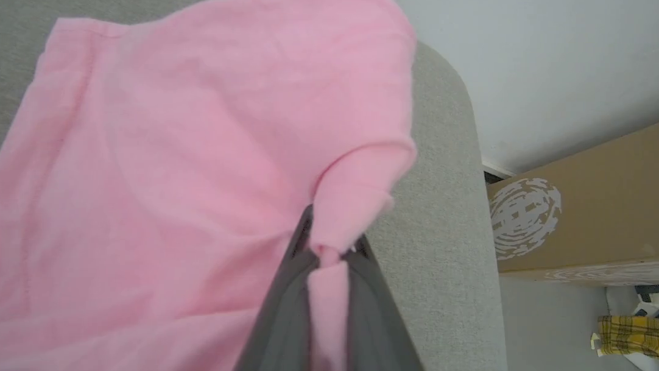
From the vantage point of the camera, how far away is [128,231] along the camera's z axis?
13.5 cm

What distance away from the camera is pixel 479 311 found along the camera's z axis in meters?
0.25

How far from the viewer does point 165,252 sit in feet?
0.44

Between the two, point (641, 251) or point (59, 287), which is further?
point (641, 251)

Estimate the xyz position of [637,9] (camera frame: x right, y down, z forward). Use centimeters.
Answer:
(42.9, -24.4, 38.0)

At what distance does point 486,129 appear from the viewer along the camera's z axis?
675mm

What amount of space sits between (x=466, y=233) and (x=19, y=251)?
301mm

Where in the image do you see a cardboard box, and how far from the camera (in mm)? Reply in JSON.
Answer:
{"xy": [611, 198], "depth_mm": 551}

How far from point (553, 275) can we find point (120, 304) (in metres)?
0.82

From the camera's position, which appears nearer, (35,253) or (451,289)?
(35,253)

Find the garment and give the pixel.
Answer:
(185, 137)

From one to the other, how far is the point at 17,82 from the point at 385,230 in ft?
0.77

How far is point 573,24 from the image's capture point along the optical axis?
418mm

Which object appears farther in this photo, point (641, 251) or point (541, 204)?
point (541, 204)

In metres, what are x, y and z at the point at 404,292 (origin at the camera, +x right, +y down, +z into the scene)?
(0.054, 0.077, 0.219)

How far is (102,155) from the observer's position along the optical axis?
13.9cm

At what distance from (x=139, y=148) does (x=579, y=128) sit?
815mm

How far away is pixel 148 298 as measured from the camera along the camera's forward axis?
13.0 cm

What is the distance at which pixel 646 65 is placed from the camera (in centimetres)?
46.2
